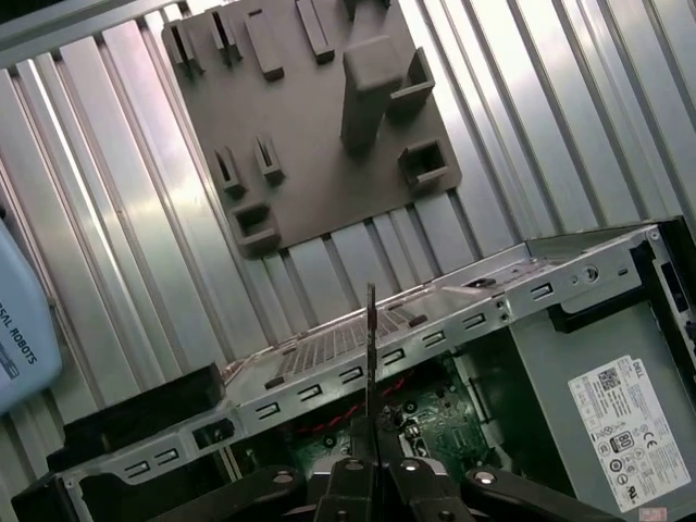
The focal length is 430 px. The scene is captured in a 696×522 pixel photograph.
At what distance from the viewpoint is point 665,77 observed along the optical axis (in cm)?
39.4

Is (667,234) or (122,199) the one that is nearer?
(667,234)

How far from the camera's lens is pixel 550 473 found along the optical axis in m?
0.258

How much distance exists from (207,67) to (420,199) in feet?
0.720

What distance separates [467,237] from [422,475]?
299 mm

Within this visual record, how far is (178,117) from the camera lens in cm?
37.8

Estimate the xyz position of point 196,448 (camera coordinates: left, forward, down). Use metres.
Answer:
(0.072, 0.207, 0.088)

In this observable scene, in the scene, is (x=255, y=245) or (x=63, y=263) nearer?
(x=255, y=245)

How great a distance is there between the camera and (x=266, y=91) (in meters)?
0.374

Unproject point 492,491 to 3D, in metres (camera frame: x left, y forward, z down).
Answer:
(-0.037, 0.108, 0.057)

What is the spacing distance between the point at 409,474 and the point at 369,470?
11 mm

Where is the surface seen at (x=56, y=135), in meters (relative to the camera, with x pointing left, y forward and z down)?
(0.255, 0.375, -0.116)

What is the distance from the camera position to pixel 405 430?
1.203ft

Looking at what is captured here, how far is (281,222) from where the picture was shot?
374mm

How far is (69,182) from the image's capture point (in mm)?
374

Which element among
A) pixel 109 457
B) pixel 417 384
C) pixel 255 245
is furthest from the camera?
pixel 417 384

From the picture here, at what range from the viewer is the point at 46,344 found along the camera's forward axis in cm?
33.7

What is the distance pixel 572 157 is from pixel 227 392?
13.93 inches

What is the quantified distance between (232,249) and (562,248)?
26.8cm

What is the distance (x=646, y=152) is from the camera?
0.393 metres

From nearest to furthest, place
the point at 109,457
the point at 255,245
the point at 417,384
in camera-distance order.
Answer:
the point at 109,457
the point at 255,245
the point at 417,384

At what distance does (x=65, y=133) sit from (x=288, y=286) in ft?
0.781
